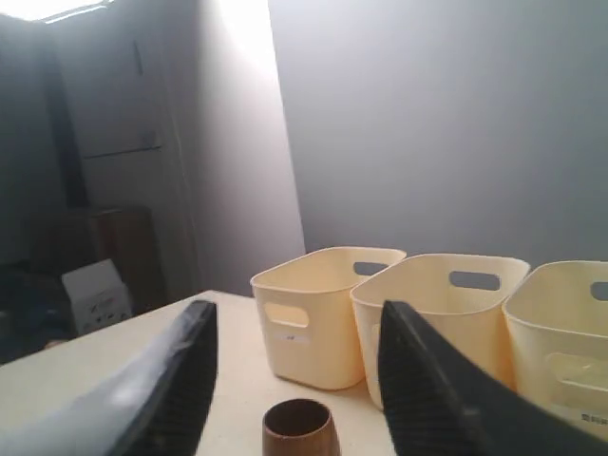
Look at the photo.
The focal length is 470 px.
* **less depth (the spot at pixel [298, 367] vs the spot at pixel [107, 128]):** the spot at pixel [298, 367]
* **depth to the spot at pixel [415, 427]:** 9 cm
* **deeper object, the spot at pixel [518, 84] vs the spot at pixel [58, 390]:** the spot at pixel [518, 84]
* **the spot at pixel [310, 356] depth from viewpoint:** 64 cm
